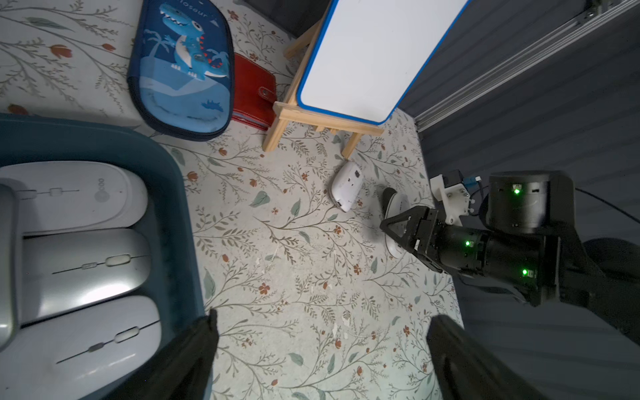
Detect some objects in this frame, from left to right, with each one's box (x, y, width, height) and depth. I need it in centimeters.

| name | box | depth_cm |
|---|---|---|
| dark blue plastic bin | [0, 114, 204, 233] | 22.5 |
| blue dinosaur pencil case | [127, 0, 107, 141] | 26.5 |
| red leather wallet | [232, 53, 45, 78] | 34.4 |
| wooden easel | [263, 17, 121, 142] | 28.3 |
| small whiteboard | [297, 0, 171, 125] | 29.8 |

